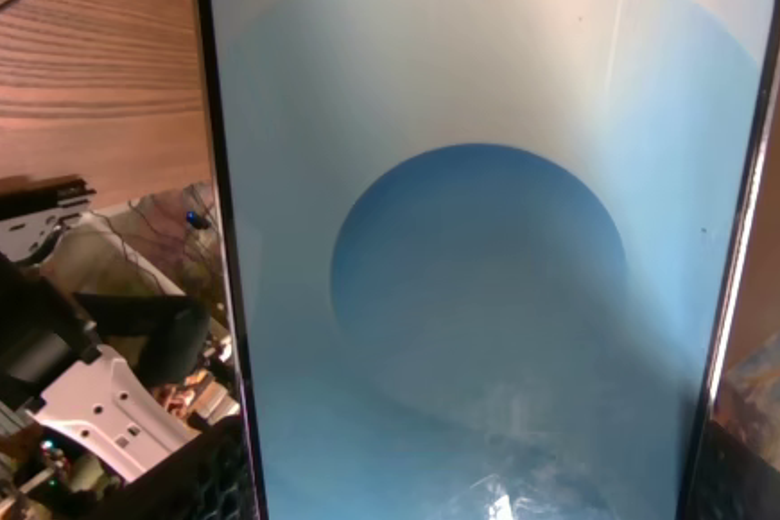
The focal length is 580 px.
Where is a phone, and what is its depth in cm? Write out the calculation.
Location: (492, 79)
Opposite edges: (226, 240), (745, 240)
Size in the image = 745 - 226 = 519 px
Physical size ~ 6.9 cm
Distance from the camera = focal length * physical size / size in the image = 580 * 6.9 / 519 = 7.7 cm
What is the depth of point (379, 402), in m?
0.09
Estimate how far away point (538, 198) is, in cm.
7.5
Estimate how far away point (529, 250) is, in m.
0.08
